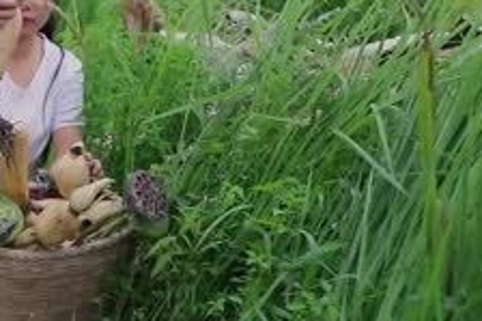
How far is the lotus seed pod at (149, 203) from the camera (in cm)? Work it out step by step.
Endpoints: (137, 170), (155, 236)
Physical span ≈ 9.6 cm
Span in pixels = √((155 - 137)² + (236 - 170)²) = 68 px
Focal length ≈ 1310 px
Distance from the camera = focal length × physical span / span in pixels = 1310 × 9.6 / 68 = 184.9 cm
